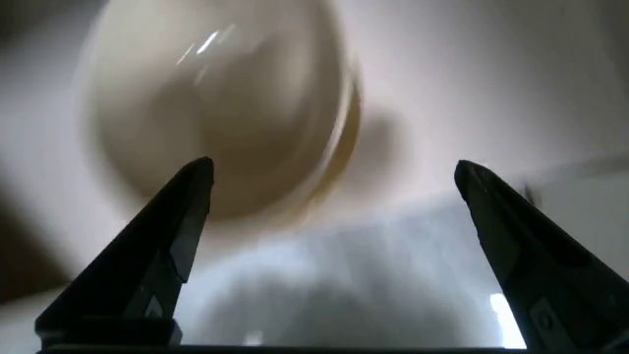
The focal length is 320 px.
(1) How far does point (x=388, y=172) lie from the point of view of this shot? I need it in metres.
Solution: 0.484 m
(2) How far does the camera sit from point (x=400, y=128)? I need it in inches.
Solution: 18.7 in
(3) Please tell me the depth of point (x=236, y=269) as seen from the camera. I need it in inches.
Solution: 26.8 in
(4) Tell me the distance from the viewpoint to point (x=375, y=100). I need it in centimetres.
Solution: 48.5 cm
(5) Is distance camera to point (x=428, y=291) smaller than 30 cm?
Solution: no
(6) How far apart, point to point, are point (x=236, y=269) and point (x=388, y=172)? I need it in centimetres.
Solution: 39.7 cm
